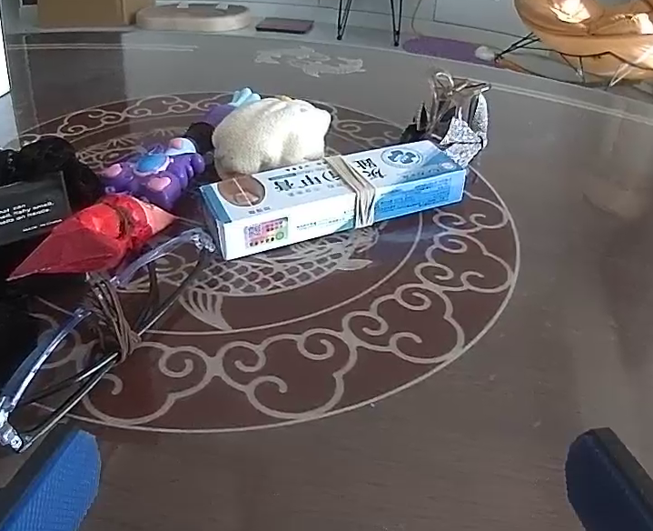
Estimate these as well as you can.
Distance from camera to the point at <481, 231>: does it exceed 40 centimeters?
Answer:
no
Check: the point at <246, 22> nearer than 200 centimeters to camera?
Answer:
no
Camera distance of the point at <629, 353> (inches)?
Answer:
Approximately 9.1 inches.
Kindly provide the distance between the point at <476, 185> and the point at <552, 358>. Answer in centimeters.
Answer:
My estimate is 15.2 centimeters.
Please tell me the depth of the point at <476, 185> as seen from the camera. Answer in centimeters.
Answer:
Estimated at 34.7 centimeters.
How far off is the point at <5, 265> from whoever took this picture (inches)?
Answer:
Approximately 8.4 inches.
